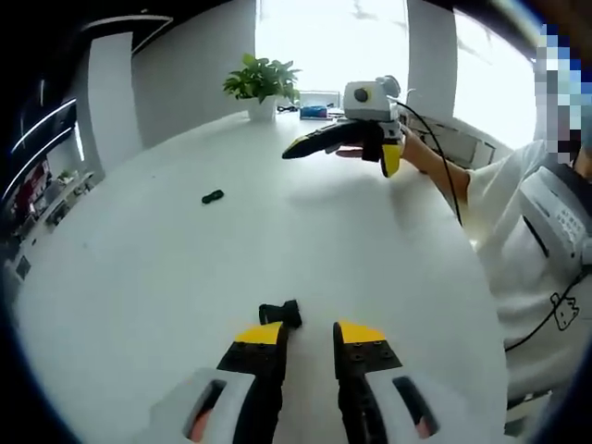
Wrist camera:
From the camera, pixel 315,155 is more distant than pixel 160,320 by 10.5 in.
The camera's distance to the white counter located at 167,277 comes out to 6.3 in.
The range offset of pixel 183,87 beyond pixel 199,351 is 46.9 in.
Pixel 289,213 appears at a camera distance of 9.3 in.
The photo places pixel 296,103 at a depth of 43.9 in.
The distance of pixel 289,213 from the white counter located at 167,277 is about 6.3 in.
